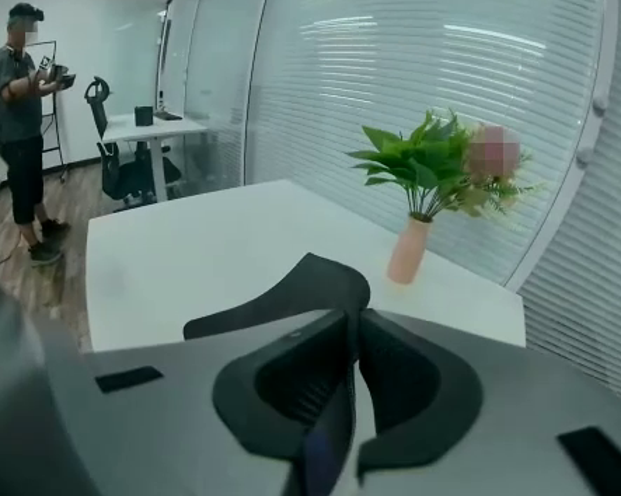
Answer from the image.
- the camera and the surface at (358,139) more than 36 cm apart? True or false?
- True.
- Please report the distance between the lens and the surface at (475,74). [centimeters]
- Roughly 25.5 cm.
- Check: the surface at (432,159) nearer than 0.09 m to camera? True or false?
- False.
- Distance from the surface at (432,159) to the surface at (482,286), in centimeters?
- Roughly 34.1 cm.
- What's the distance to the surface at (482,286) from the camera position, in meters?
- Roughly 0.374 m.
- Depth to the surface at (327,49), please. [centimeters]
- Roughly 46.6 cm.
